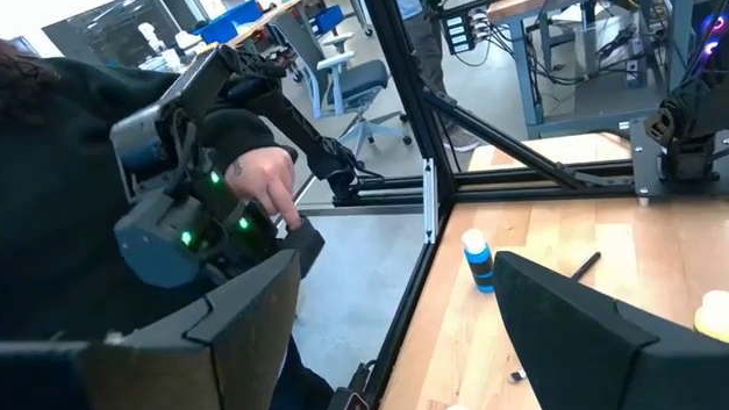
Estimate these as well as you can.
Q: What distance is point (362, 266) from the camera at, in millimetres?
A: Approx. 1927 millimetres
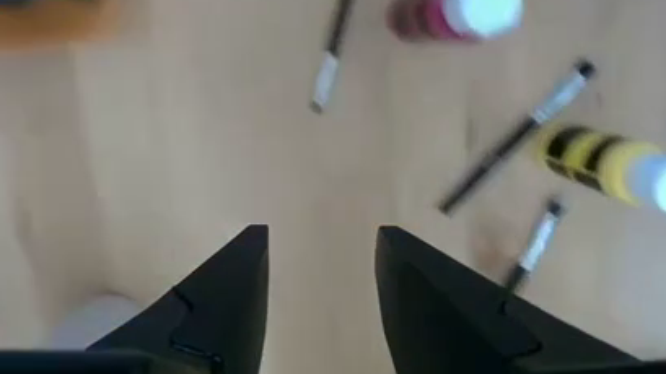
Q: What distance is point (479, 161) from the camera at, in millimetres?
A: Approx. 355 millimetres
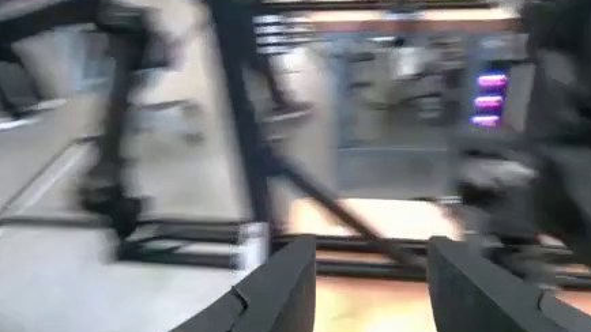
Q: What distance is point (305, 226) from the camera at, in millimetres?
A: Approx. 784 millimetres
